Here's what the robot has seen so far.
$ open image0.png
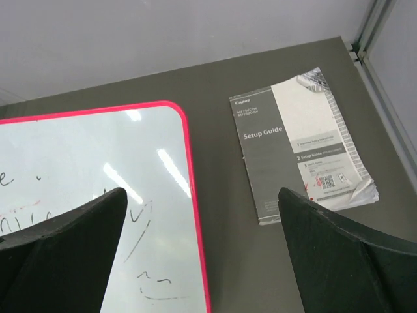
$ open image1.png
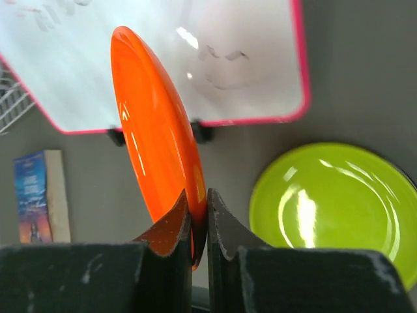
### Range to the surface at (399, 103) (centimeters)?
22.5 cm

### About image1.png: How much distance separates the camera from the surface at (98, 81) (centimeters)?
32.1 cm

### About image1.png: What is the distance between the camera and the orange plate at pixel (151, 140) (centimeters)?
19.9 cm

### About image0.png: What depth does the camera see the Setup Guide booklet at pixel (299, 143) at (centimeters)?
44.6 cm

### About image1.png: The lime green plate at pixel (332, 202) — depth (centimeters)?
24.6 cm

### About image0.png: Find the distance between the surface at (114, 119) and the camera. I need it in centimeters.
29.4 cm

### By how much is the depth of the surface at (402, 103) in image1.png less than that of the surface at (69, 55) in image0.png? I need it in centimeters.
30.9 cm

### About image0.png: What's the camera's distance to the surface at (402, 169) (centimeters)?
40.7 cm

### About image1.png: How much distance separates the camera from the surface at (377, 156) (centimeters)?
23.6 cm

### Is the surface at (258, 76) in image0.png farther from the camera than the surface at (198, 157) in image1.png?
yes

